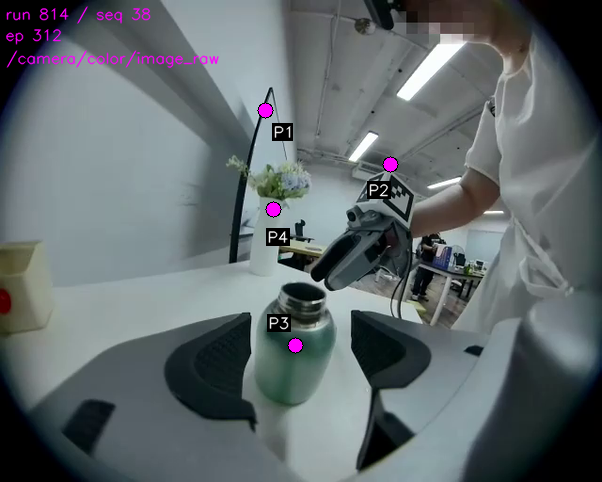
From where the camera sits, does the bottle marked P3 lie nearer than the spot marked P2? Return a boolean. True
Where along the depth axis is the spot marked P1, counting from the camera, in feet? Somewhere near 2.1 ft.
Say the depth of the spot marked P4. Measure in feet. Around 1.4 ft.
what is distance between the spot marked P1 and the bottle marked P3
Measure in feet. Estimated: 3.4 ft.
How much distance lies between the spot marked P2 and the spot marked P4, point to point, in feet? My estimate is 16.4 ft.
